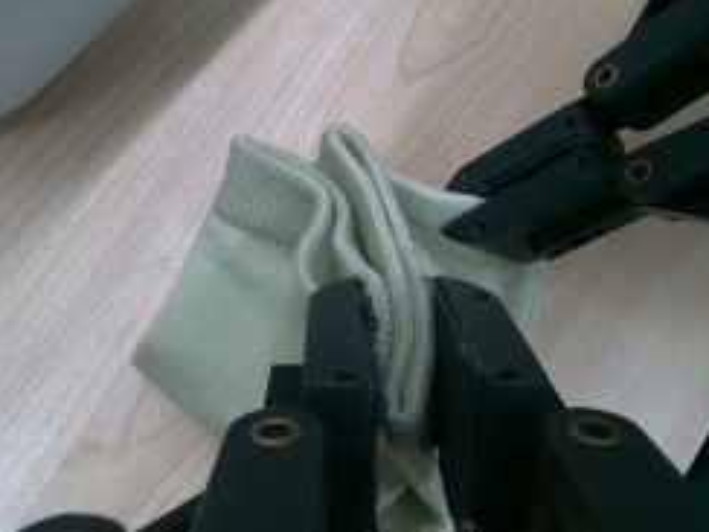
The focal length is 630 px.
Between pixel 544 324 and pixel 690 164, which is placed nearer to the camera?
pixel 690 164

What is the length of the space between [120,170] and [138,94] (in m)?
0.022

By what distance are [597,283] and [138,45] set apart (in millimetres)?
145

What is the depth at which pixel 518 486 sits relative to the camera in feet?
0.240

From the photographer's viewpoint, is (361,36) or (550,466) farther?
(361,36)

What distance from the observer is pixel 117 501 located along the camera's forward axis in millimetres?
150

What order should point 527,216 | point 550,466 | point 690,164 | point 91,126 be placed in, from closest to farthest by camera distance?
point 550,466 → point 690,164 → point 527,216 → point 91,126

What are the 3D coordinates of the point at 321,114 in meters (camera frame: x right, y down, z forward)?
(-0.010, -0.042, 0.179)

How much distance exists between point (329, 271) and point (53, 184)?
3.86 inches

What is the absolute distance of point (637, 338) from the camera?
0.596 feet

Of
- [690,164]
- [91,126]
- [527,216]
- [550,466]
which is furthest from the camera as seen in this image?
[91,126]

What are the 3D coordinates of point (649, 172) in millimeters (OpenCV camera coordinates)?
(56, -18, 122)

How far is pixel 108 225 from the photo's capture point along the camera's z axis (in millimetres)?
163

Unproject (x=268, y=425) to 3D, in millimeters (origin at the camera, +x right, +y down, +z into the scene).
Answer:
(-9, 17, 67)

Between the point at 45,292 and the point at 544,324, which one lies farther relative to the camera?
the point at 544,324

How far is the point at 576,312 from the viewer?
0.591 feet

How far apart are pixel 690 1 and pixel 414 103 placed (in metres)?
0.077

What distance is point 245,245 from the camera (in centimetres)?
13.0

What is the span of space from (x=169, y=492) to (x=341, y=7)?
14.2cm

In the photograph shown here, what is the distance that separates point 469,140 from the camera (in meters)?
0.185

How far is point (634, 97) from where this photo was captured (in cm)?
13.5

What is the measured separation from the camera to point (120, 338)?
0.158 m

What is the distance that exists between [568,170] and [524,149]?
12 mm
